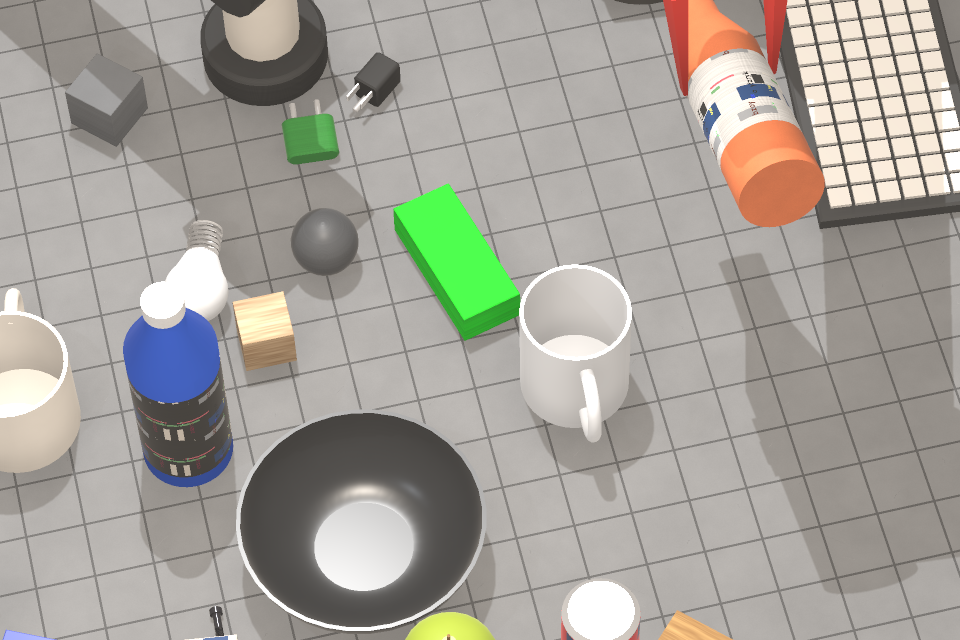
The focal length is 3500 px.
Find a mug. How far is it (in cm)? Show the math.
Position in the image: (575, 347)
Edge pixels: (575, 265), (575, 427)
Span in pixels = 427 - 265 = 162 px
Actual span ≈ 12.2 cm
Depth = focal length * actual span / span in pixels = 3500 * 12.2 / 162 = 263.6 cm
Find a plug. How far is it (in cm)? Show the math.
Position in the image: (310, 137)
Edge pixels: (283, 135), (334, 127)
Span in pixels = sqrt((334 - 283)^2 + (135 - 127)^2) = 52 px
Actual span ≈ 4.0 cm
Depth = focal length * actual span / span in pixels = 3500 * 4.0 / 52 = 269.2 cm
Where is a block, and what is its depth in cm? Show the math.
Position in the image: (106, 99)
Edge pixels: (83, 128), (130, 70)
Span in pixels = sqrt((130 - 83)^2 + (128 - 70)^2) = 75 px
Actual span ≈ 6.0 cm
Depth = focal length * actual span / span in pixels = 3500 * 6.0 / 75 = 280.0 cm
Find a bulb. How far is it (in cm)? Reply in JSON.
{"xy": [202, 270], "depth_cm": 259.2}
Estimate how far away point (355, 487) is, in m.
2.543
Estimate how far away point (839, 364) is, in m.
2.596
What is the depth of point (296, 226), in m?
2.619
